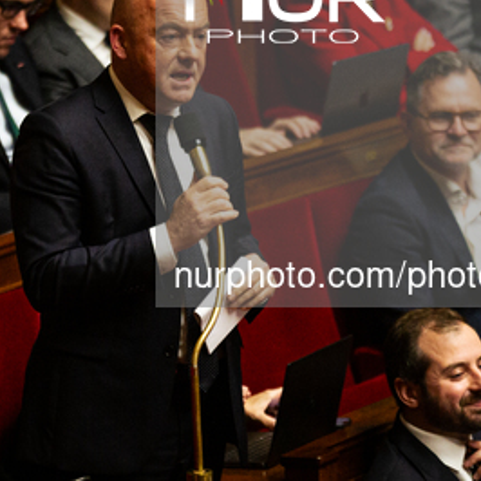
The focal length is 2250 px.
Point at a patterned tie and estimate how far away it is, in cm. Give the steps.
Location: (190, 254)
Endpoints: (154, 116), (208, 387)
Apparent span = √((208 − 154)² + (387 − 116)²) = 276 px
Real span ≈ 43.1 cm
Distance from the camera = focal length × real span ÷ apparent span = 2250 × 43.1 ÷ 276 = 351.4 cm
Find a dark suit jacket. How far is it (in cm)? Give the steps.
Location: (105, 281)
Endpoints: (98, 472), (105, 71)
Apparent span = √((105 − 98)² + (472 − 71)²) = 401 px
Real span ≈ 61.8 cm
Distance from the camera = focal length × real span ÷ apparent span = 2250 × 61.8 ÷ 401 = 346.8 cm
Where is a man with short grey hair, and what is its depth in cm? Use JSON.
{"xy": [447, 219], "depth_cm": 440.8}
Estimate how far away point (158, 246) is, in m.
3.35
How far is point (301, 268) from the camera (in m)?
4.43
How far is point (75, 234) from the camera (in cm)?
343.8
